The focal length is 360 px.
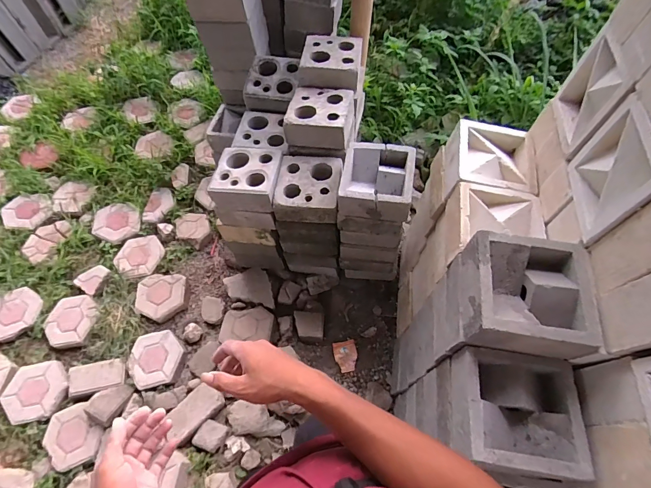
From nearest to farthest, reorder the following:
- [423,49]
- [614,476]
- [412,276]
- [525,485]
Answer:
[614,476], [525,485], [412,276], [423,49]

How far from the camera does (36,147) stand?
179.3 centimetres

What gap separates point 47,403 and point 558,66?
2617mm

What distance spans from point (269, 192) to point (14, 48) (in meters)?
2.150

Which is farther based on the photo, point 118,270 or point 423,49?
point 423,49

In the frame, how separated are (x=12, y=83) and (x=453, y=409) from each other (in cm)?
282.8

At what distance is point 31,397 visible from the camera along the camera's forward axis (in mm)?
1312

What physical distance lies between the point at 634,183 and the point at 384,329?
38.14 inches

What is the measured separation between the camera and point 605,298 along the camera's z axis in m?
0.623

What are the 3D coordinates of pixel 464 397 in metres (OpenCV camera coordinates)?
(0.266, 0.292, 0.682)

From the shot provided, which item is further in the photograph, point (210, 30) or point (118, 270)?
point (118, 270)

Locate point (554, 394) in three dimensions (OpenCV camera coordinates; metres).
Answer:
(0.444, 0.291, 0.692)

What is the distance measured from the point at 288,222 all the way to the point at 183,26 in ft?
5.330

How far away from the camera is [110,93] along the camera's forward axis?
6.291 feet

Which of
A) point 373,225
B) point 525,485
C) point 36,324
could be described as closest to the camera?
point 525,485

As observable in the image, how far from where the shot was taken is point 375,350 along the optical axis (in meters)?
1.369

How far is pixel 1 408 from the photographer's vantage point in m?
1.293

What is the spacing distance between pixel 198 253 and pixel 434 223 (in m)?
1.043

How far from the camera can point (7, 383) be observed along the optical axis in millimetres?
1324

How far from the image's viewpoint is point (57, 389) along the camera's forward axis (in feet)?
4.357

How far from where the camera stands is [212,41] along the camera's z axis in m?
1.339

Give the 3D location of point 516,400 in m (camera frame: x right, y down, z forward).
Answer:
(0.370, 0.305, 0.694)

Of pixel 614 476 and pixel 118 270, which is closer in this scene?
pixel 614 476
